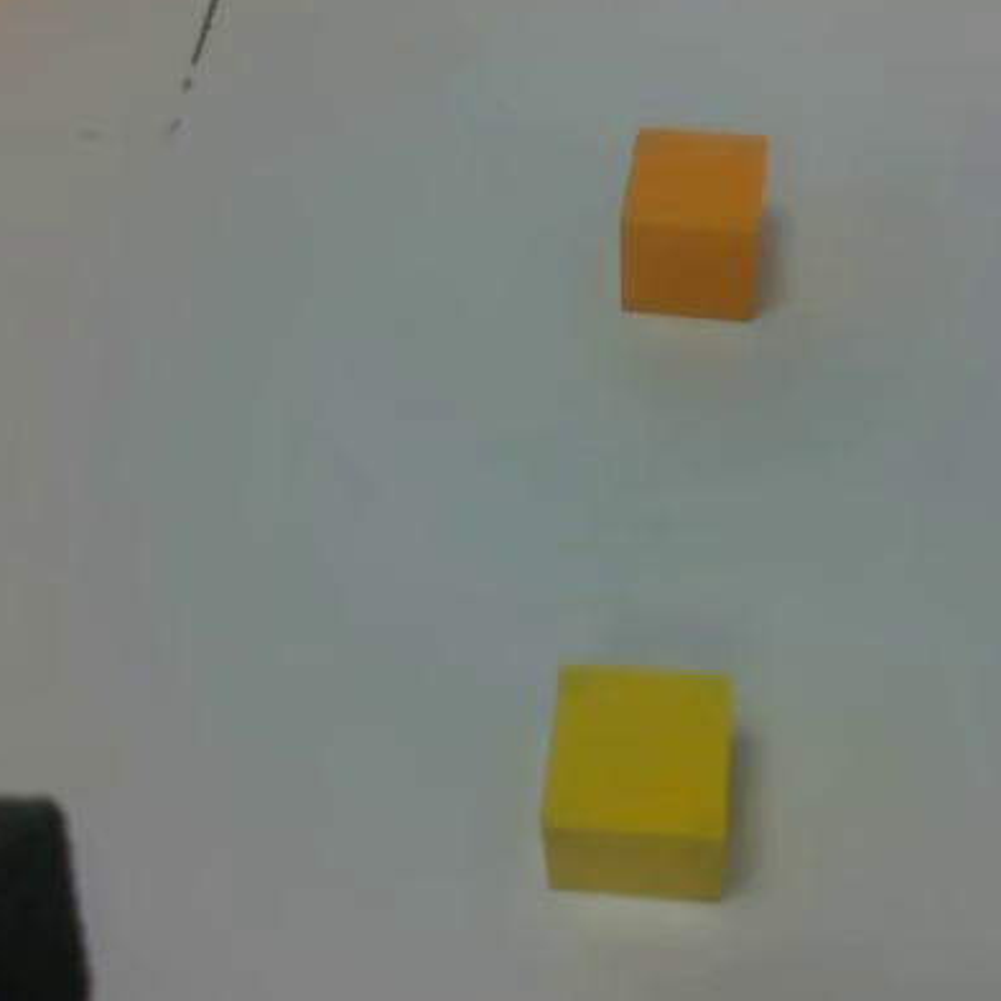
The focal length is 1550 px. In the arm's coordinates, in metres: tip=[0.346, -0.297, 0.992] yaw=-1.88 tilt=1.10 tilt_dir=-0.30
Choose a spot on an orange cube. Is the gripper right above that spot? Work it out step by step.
Orange cube: pixel (696, 222)
Where the gripper would land: below the image
Error right in the image ≈ 0.034 m
Error up in the image ≈ 0.228 m
Image right, in the arm's axes = (cos(yaw), sin(yaw)) = (cos(-1.88), sin(-1.88)) = (-0.304, -0.953)
Image up, in the arm's axes = (-sin(yaw), cos(yaw)) = (0.953, -0.304)
Move = error right × image right + error up × image up = 0.034 × (-0.304, -0.953) + 0.228 × (0.953, -0.304) = (0.207, -0.102) m
Goal = tip + move = (0.346, -0.297) + (0.207, -0.102) = (0.553, -0.399) m
Distance to move = √(0.207² + (-0.102)²) = 0.231 m
Lined up (within 0.02 m)? 0.231 ≥ 0.02, so no
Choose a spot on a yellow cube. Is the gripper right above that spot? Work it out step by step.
Yellow cube: pixel (638, 783)
Where the gripper would land: below the image
Error right in the image ≈ 0.014 m
Error up in the image ≈ 0.086 m
Image right, in the arm's axes = (cos(yaw), sin(yaw)) = (cos(-1.88), sin(-1.88)) = (-0.304, -0.953)
Image up, in the arm's axes = (-sin(yaw), cos(yaw)) = (0.953, -0.304)
Move = error right × image right + error up × image up = 0.014 × (-0.304, -0.953) + 0.086 × (0.953, -0.304) = (0.078, -0.039) m
Goal = tip + move = (0.346, -0.297) + (0.078, -0.039) = (0.424, -0.336) m
Distance to move = √(0.078² + (-0.039)²) = 0.087 m
Lined up (within 0.02 m)? 0.087 ≥ 0.02, so no
